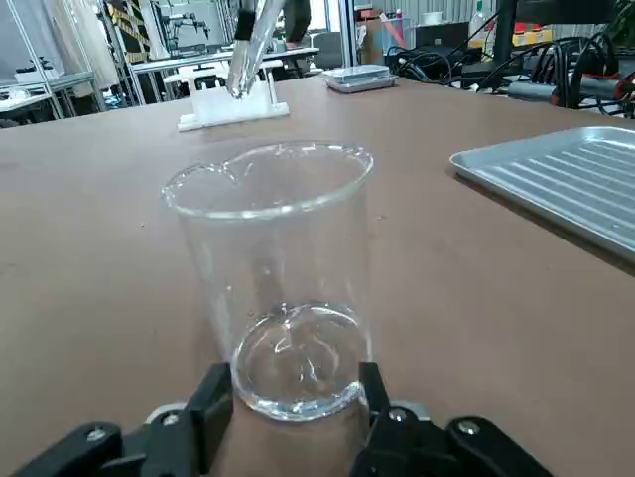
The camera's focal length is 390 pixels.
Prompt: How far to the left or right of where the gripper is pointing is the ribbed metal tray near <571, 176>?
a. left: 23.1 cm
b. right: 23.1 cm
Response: b

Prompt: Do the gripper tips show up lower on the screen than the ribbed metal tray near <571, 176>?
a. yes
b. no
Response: a

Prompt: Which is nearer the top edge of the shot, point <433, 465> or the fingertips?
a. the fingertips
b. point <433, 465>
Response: a

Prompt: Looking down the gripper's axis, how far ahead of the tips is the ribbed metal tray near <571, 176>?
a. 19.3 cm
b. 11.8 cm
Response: a

